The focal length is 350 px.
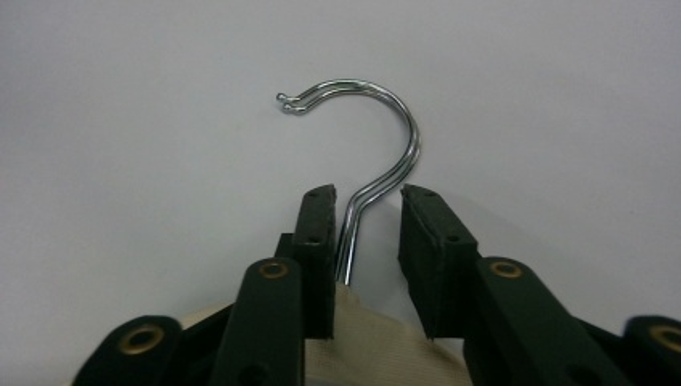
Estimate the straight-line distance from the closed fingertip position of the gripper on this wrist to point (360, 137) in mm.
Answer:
30

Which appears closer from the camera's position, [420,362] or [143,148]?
[420,362]

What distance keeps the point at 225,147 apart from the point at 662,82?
0.543ft

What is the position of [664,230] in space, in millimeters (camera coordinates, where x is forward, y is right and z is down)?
(108, 101, 12)

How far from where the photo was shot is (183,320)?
98 millimetres

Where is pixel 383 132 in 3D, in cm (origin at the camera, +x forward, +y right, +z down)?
(12.6, 1.6, -2.2)

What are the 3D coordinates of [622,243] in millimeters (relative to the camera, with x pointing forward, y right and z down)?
(107, 87, 16)

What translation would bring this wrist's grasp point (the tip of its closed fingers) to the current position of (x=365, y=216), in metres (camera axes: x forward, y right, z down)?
(0.001, -0.001, 0.001)

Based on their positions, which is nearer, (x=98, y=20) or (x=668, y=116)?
(x=668, y=116)

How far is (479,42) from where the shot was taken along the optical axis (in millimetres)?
143

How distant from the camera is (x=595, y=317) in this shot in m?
0.10

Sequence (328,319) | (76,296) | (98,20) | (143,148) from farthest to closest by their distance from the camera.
1. (98,20)
2. (143,148)
3. (76,296)
4. (328,319)

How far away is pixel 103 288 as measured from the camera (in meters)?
0.11

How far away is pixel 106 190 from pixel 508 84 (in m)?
0.15

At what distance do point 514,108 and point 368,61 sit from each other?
59 millimetres

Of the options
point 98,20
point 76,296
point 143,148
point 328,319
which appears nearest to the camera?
point 328,319

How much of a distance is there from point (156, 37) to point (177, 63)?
0.02 meters

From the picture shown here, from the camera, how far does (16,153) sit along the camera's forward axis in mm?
128

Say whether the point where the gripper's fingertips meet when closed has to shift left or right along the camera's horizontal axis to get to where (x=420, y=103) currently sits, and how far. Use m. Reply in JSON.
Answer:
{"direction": "right", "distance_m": 0.021}

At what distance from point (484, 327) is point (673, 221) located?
9.2 centimetres

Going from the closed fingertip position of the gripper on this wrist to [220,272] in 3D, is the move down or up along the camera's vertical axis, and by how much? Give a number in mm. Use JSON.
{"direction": "down", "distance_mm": 18}

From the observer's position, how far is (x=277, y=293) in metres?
0.06

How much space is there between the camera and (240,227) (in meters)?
0.11

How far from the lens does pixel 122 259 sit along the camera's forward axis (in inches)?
4.34

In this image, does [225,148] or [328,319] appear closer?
[328,319]

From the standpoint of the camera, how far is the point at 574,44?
141mm

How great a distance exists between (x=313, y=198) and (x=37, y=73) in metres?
0.14
